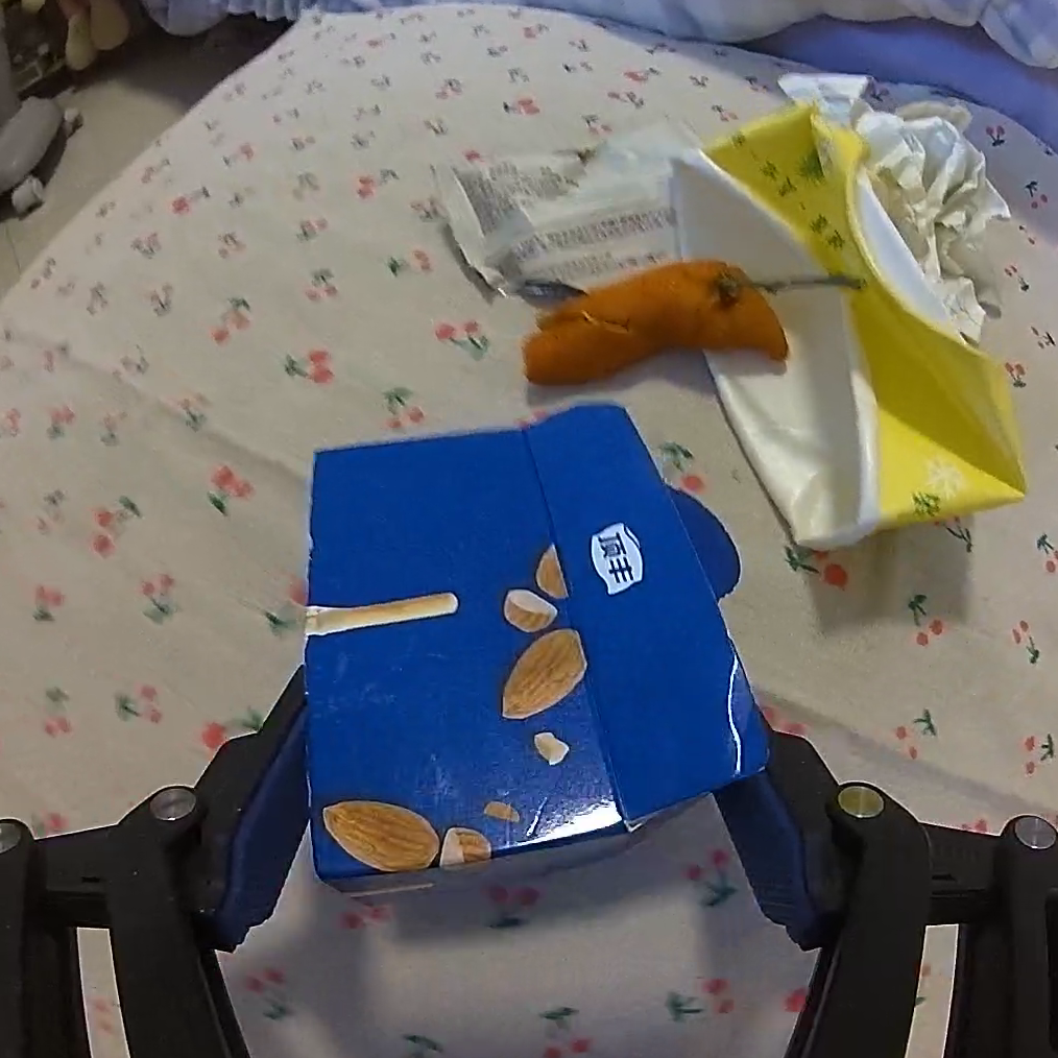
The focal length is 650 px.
If the camera image were flipped horizontally, on which side of the torn printed wrapper would the open yellow tissue pack appear, left or right?
=> left
Which direction, left or right, should a viewer glance to move from the torn printed wrapper over to the open yellow tissue pack in this picture?
=> right
Which way should the camera turn, right or left, for the crumpled white paper at 930,194 to still be visible after whatever is at the centre of the current view has left the frame?
=> right
